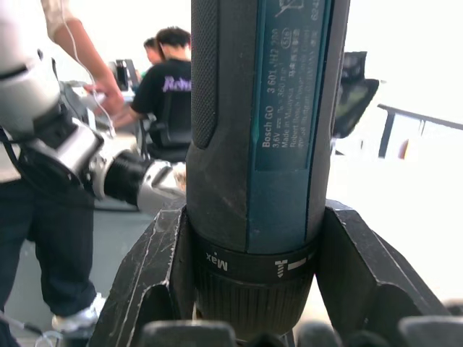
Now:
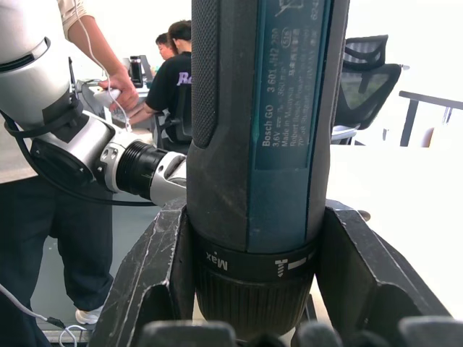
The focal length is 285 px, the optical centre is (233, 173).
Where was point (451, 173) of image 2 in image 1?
[418, 185]
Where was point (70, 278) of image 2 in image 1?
[47, 284]
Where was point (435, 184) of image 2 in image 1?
[404, 195]
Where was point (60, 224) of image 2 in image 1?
[39, 228]
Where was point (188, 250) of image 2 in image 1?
on the gripper
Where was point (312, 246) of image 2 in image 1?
on the gripper
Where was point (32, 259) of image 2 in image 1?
[8, 264]
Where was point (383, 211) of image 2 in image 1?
hidden
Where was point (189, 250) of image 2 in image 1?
on the gripper
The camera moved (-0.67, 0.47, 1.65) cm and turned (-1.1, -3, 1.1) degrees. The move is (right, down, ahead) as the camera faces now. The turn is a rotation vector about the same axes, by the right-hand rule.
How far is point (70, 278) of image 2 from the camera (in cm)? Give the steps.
In image 1: (47, 284)
Lens distortion: small
With the camera's turn undone = (47, 284) rotated by (1.1, 3, -1.1) degrees = (71, 278)
Parallax in x = 71 − 70 = 1 px, too small to triangulate
Depth by eye ≈ 84.2 cm
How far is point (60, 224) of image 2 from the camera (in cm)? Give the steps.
In image 1: (39, 228)
Lens distortion: too large to triangulate
Depth by eye ≈ 73.0 cm
